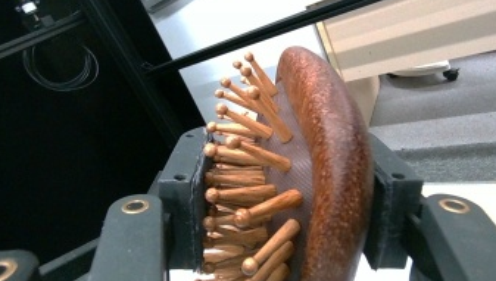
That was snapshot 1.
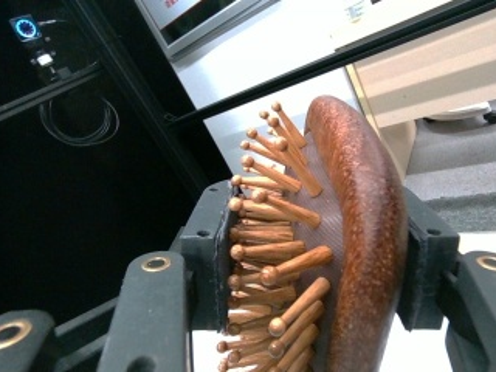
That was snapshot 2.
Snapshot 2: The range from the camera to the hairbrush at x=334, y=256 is 8 cm.
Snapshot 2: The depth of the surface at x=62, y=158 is 130 cm.
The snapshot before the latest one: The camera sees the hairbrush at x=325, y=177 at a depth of 7 cm.
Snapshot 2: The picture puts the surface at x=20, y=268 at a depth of 119 cm.
